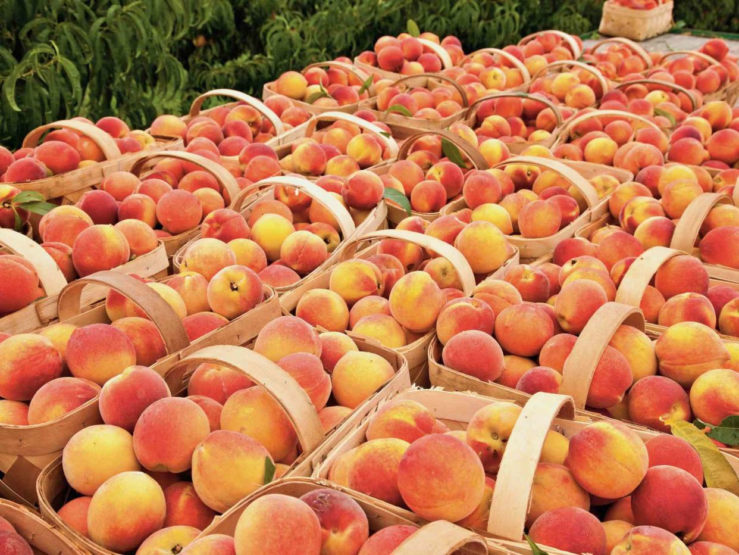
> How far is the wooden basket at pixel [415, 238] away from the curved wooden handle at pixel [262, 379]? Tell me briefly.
Approximately 13.2 inches.
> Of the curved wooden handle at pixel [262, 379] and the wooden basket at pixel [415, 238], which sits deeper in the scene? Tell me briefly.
My answer is the wooden basket.
